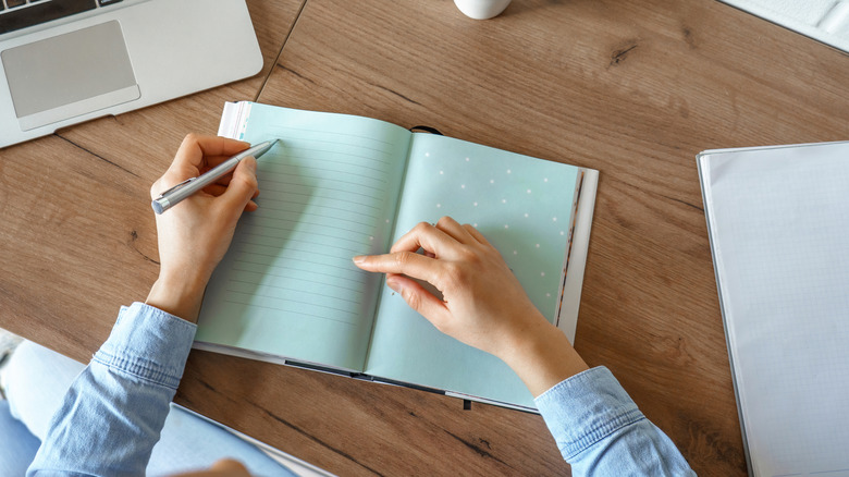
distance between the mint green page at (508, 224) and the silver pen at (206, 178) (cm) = 25.5
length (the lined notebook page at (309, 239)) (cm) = 21.1
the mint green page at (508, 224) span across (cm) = 15.0
